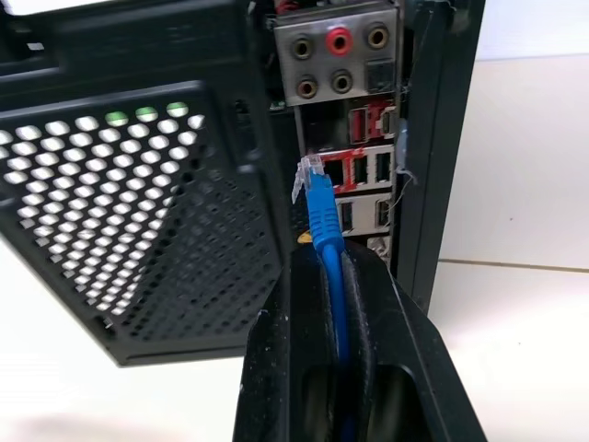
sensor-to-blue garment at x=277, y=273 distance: Not visible
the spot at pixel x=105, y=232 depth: 6.3 inches
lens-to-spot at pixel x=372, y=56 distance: 4.6 inches
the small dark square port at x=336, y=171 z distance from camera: 5.6 inches
